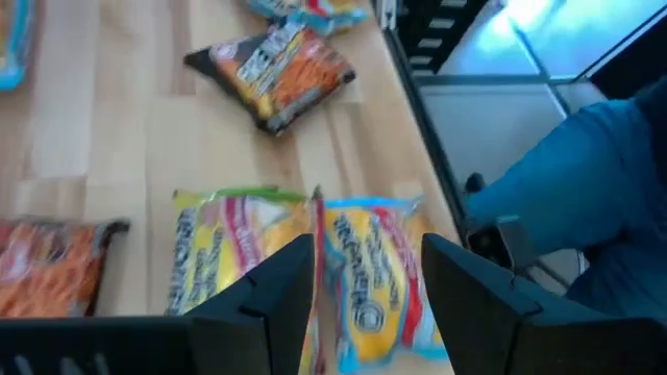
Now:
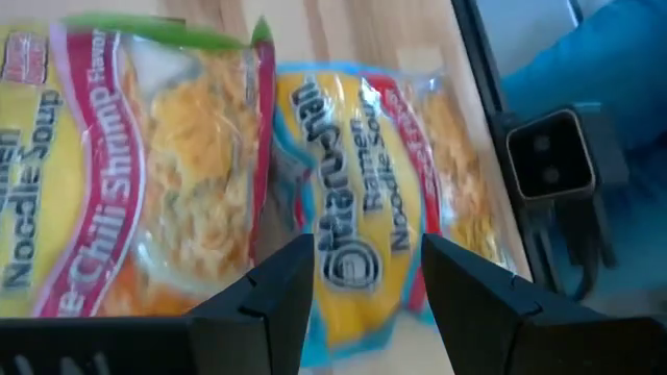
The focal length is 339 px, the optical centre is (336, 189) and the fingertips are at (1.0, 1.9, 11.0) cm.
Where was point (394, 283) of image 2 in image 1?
[392, 327]
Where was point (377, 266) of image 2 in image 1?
[383, 317]
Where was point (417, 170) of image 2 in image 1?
[403, 263]
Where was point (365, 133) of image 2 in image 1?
[373, 243]
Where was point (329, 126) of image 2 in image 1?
[354, 242]
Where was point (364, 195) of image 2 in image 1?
[375, 281]
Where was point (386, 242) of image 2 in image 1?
[387, 303]
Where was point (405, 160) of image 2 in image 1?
[397, 258]
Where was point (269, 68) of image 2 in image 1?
[321, 210]
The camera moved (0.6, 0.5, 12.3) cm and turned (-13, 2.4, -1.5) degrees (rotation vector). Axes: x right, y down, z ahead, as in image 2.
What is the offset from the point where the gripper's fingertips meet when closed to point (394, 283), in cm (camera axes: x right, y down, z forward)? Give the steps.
Same point in image 1: (392, 327)
Lens distortion: small
With the camera's turn undone = (392, 327) rotated by (13, -2.4, 1.5) degrees = (372, 244)
Parallax in y = 244 - 283 = -39 px
Pixels from centre = 244 - 189 = 55 px
Depth = (focal length * move down - pixels from centre * move ahead) / parallax = (339 * 0.5 - 55 * 12.3) / (-39) = (169.5 - 676.5) / (-39) = -507 / (-39) = 13.0 cm
Right of the camera = (x - centre x) * depth / focal length = (394 - 336) * 13.0 / 339 = 2.2 cm
Down from the camera = (y - centre y) * depth / focal length = (283 - 189) * 13.0 / 339 = 3.6 cm
Offset = (right, down, depth) - fingertips = (2.2, 3.6, 13.0) - (1.0, 1.9, 11.0) = (1.2, 1.7, 2.0) cm
Between the fingers? no
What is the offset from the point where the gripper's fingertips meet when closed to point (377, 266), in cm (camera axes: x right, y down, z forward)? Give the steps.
Same point in image 1: (383, 317)
Lens distortion: small
With the camera's turn undone = (383, 317) rotated by (13, -2.4, 1.5) degrees = (364, 235)
Parallax in y = 235 - 266 = -31 px
Pixels from centre = 235 - 189 = 46 px
Depth = (focal length * move down - pixels from centre * move ahead) / parallax = (339 * 0.5 - 46 * 12.3) / (-31) = (169.5 - 565.8) / (-31) = -396.3 / (-31) = 12.8 cm
Right of the camera = (x - centre x) * depth / focal length = (377 - 336) * 12.8 / 339 = 1.5 cm
Down from the camera = (y - centre y) * depth / focal length = (266 - 189) * 12.8 / 339 = 2.9 cm
Offset = (right, down, depth) - fingertips = (1.5, 2.9, 12.8) - (1.0, 1.9, 11.0) = (0.5, 1.0, 1.8) cm
Between the fingers? maybe
